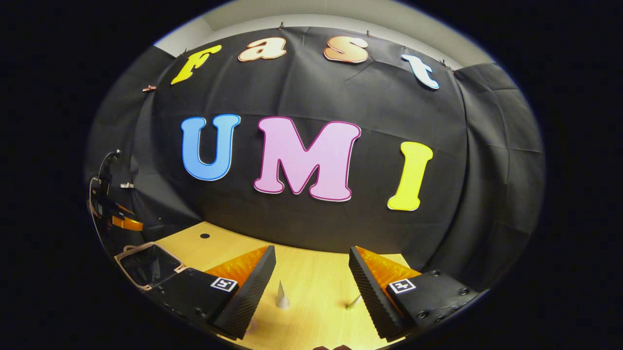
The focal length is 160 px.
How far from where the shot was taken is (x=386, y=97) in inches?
18.89

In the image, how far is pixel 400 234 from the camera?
572 millimetres

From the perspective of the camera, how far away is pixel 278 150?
0.534 metres

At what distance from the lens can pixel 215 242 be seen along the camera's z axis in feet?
2.045

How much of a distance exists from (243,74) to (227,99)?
0.154 m

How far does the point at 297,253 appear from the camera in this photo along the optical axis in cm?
64.3

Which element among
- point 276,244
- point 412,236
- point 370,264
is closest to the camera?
point 370,264

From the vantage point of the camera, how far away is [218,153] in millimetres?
551

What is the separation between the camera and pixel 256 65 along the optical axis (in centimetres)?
47.9

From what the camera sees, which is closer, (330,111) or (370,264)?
(370,264)

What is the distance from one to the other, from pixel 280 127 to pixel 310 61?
36.8 centimetres

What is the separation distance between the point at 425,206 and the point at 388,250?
28.7 cm

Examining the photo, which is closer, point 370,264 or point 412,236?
point 370,264

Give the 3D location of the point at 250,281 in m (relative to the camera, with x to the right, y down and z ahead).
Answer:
(-0.040, 0.075, 0.075)

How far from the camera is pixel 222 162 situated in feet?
1.834

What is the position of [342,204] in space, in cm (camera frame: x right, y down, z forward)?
(11.3, 10.7, 56.1)

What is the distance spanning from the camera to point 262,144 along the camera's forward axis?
53.8 centimetres

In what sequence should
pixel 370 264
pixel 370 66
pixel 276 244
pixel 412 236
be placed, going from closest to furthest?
pixel 370 264 < pixel 370 66 < pixel 412 236 < pixel 276 244

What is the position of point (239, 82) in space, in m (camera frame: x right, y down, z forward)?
(-0.315, -0.472, 0.494)

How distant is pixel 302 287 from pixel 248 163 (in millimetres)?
550

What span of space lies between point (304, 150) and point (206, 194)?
524mm

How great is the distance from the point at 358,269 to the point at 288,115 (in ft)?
1.807

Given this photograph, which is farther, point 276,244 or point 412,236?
point 276,244
